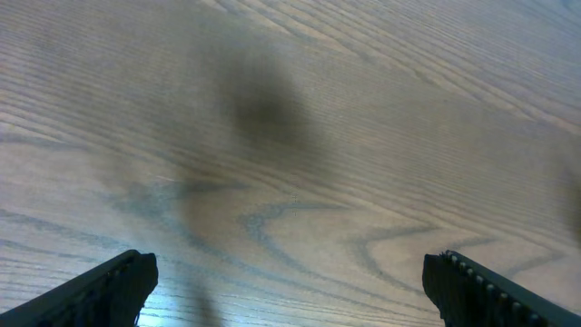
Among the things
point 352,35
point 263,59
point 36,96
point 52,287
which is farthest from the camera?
point 352,35

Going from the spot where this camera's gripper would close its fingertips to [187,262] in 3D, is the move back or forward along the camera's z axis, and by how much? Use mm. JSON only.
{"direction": "forward", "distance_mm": 159}

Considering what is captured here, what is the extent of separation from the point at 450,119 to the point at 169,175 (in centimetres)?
33.9

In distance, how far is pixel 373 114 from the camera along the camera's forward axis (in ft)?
1.126

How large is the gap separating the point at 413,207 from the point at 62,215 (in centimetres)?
33.6

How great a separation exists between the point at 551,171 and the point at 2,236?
2.003 feet

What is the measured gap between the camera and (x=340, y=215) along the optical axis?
0.304 m

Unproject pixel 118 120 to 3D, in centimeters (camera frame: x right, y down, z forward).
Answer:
(-15.7, -3.9, 26.5)

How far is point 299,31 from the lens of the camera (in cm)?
34.1

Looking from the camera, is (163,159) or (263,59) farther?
(263,59)

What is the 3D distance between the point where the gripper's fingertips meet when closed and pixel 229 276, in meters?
0.187

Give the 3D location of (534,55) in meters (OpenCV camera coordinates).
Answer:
(0.374, -0.167, 0.451)

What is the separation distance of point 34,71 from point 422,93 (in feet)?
1.336

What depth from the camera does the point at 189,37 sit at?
0.302m

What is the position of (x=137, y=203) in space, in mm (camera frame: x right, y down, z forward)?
(-134, 34, 254)

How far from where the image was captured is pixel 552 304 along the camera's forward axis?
0.062 metres

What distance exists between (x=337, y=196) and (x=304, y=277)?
0.283 ft

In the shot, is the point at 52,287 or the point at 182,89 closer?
the point at 52,287

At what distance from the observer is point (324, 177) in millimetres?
308

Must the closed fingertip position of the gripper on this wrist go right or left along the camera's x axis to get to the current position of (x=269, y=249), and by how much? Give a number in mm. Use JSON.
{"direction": "left", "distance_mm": 21}

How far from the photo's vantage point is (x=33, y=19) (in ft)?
0.866

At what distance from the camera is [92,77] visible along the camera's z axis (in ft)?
0.874

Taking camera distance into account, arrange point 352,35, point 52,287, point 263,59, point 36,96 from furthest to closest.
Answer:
point 352,35, point 263,59, point 36,96, point 52,287

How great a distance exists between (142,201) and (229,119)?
10.9 centimetres

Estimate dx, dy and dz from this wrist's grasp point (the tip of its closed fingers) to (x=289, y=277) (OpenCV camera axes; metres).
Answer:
(-0.002, 0.073, 0.180)

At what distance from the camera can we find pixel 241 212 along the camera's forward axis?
27.7cm

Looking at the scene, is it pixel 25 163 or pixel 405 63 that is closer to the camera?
pixel 25 163
